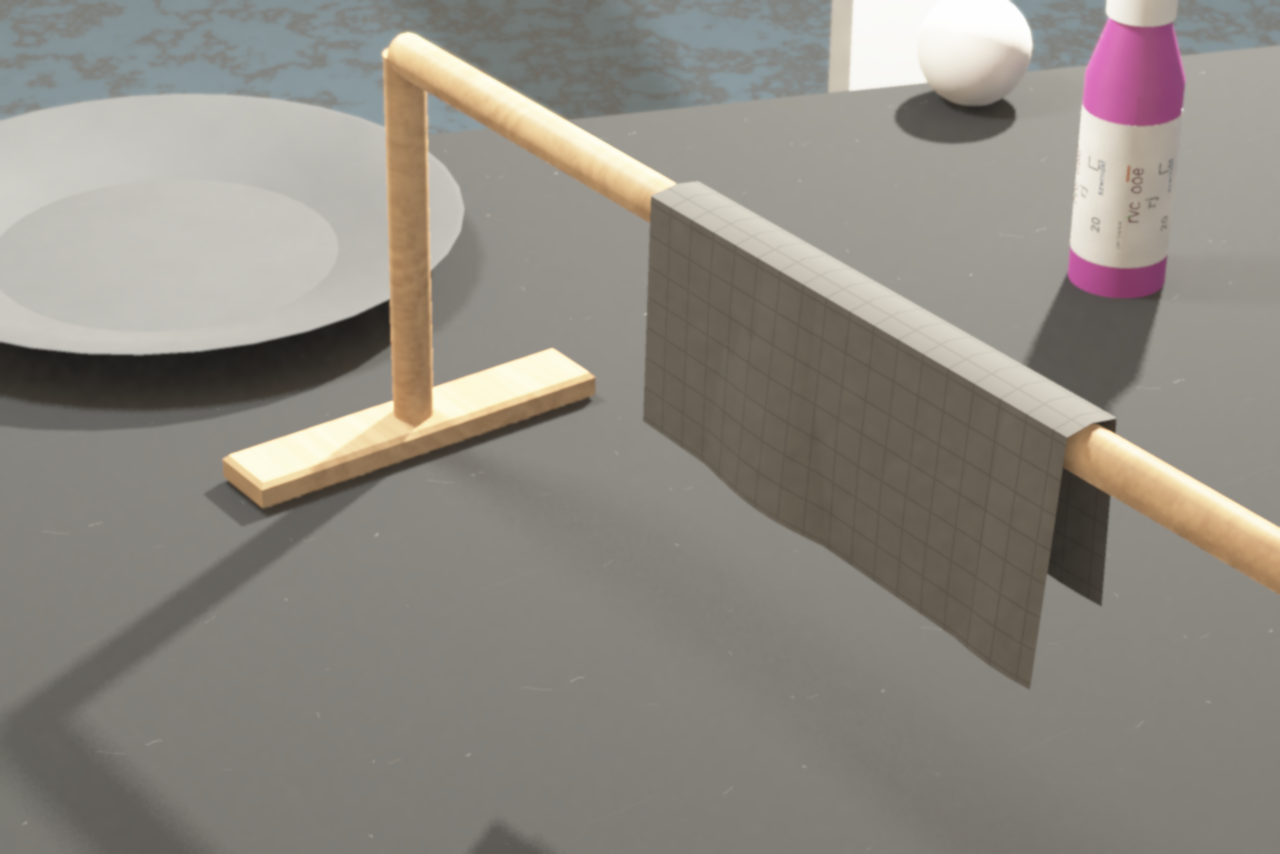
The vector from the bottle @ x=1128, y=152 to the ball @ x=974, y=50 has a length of 20 cm.
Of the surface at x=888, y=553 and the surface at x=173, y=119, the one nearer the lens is the surface at x=888, y=553.
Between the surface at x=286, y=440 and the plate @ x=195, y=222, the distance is 22 cm.
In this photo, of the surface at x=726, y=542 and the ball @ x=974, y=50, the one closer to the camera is the surface at x=726, y=542.
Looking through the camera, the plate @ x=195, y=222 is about 146 cm away.
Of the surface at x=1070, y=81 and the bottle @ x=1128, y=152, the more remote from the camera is the surface at x=1070, y=81.
